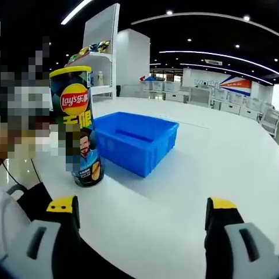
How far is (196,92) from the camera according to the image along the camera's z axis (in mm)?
2042

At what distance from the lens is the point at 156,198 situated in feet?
0.62

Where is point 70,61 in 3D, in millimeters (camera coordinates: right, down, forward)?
(-877, -972, 1129)

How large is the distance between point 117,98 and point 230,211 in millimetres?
1433

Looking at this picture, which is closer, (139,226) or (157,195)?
(139,226)

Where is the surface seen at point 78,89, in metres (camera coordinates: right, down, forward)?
(-0.081, -0.066, 0.138)

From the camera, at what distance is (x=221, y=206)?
72 millimetres

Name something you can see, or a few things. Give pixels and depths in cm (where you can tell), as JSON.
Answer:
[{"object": "blue box", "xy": [135, 139]}, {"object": "white table", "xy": [225, 157], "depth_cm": 28.9}, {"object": "can", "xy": [78, 125], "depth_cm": 15.5}]

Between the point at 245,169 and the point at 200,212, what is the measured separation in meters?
0.20

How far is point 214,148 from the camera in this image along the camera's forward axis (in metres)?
0.34

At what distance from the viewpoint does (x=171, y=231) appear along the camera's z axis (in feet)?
0.43

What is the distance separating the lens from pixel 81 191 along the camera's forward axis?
7.80 inches

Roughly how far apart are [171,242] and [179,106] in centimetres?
94.1

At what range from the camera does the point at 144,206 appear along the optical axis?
0.583ft

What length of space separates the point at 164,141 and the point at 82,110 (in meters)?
0.18

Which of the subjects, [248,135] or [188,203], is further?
[248,135]

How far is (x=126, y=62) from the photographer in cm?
242.0

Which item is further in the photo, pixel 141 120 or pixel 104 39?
pixel 104 39
